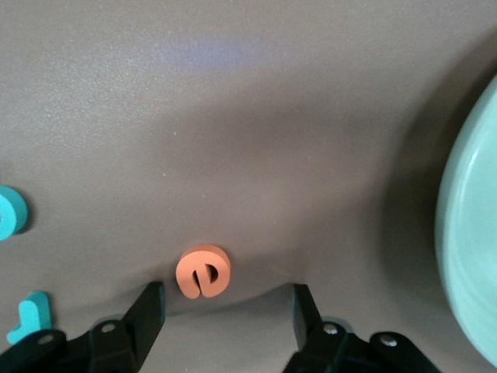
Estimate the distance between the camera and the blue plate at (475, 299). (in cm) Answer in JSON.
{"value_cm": 14.2}
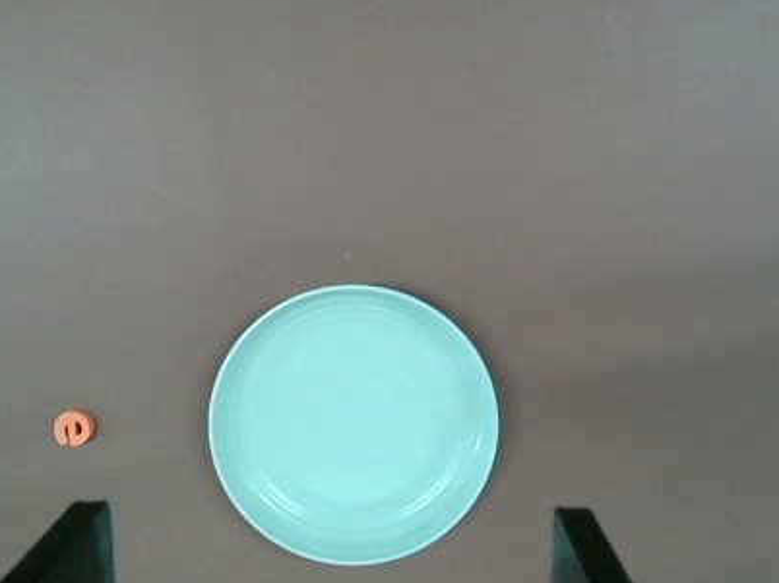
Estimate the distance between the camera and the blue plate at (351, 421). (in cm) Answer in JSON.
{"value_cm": 53.4}
